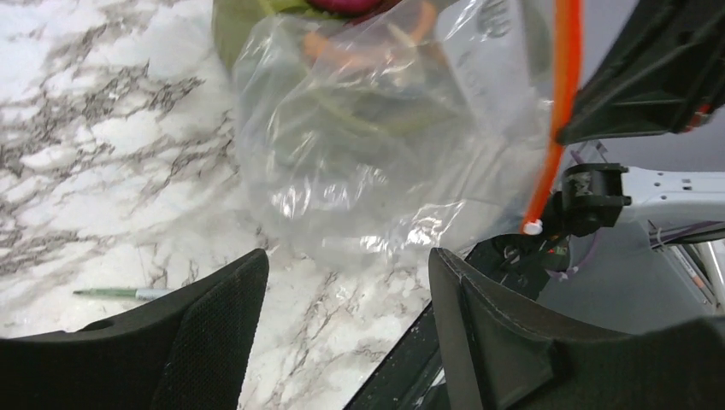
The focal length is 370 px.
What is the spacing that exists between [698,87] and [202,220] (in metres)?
0.411

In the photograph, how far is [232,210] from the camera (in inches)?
15.44

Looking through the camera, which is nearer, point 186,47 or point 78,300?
point 78,300

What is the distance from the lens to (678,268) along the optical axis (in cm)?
76.7

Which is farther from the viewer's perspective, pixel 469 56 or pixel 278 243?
pixel 278 243

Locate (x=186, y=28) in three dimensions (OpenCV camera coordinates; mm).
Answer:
(-209, -211, 428)

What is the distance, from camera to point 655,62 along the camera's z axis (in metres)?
0.218

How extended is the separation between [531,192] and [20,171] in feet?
1.419

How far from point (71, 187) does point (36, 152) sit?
42 mm

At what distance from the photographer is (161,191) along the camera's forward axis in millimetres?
365

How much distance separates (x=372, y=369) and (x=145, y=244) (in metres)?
0.267

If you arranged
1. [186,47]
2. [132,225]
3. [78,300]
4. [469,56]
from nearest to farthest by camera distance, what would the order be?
[469,56]
[78,300]
[132,225]
[186,47]

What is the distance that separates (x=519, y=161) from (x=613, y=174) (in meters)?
0.296

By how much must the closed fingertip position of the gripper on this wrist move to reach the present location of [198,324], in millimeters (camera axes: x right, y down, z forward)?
(-34, 10, -59)

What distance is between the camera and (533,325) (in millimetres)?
74

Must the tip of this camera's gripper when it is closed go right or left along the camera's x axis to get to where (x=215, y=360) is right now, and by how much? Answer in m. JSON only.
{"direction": "left", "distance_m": 0.034}

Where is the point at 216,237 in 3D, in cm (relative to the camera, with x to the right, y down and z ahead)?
(-15.3, 2.8, 37.7)

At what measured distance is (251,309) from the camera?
13.1 centimetres

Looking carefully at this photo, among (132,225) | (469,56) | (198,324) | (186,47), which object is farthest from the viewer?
(186,47)

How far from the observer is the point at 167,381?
76mm

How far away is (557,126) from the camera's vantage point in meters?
0.240

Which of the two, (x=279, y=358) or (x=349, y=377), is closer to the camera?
(x=279, y=358)

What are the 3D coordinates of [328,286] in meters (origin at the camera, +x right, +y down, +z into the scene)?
(-0.042, 0.087, 0.417)

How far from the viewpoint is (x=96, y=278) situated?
1.052ft

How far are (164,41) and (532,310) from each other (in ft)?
1.542

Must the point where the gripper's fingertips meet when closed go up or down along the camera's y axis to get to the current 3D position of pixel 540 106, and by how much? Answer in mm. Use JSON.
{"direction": "up", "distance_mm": 86}

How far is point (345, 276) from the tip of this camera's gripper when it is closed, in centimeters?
28.7
